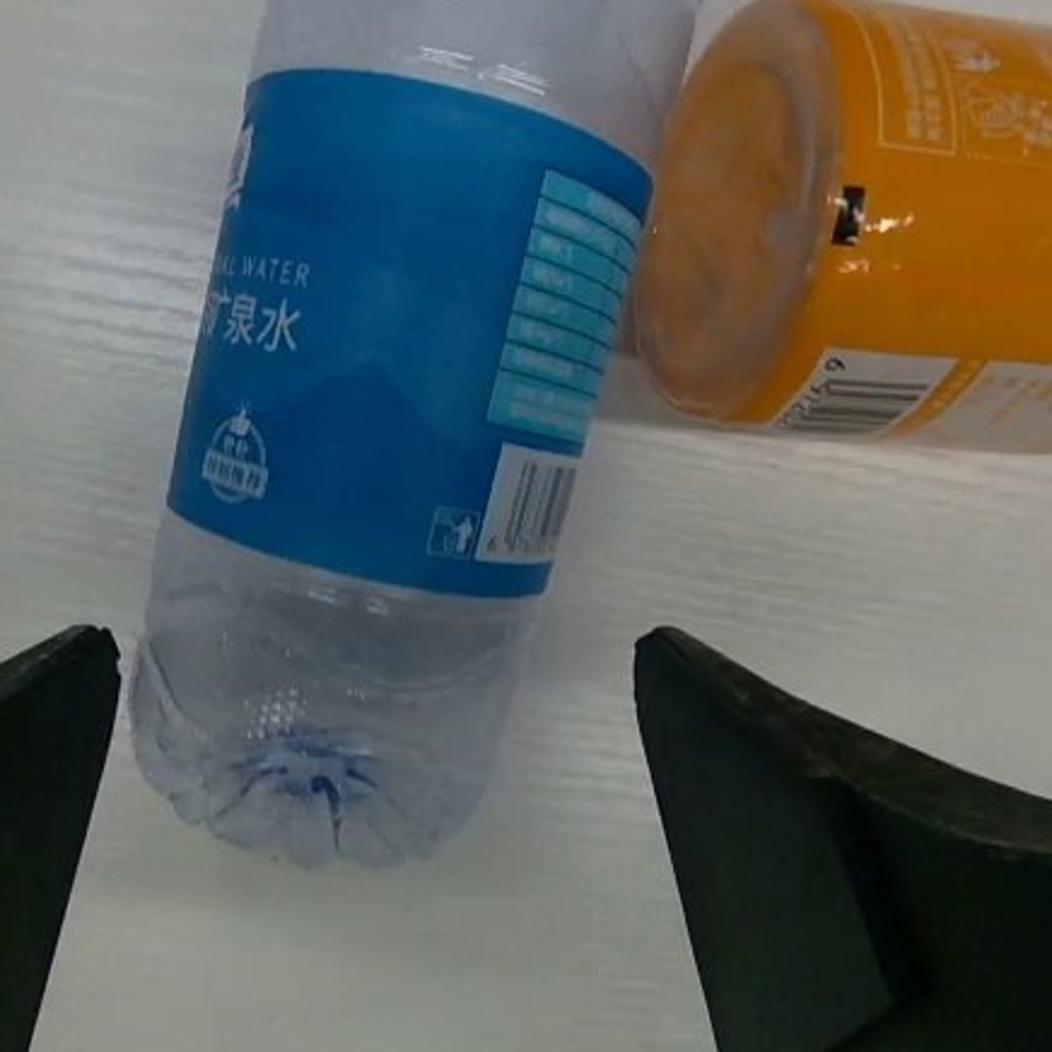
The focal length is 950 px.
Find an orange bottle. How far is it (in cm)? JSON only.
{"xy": [913, 235], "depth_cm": 11.7}
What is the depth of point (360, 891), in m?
0.196
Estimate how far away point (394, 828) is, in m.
0.158
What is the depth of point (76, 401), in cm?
18.2
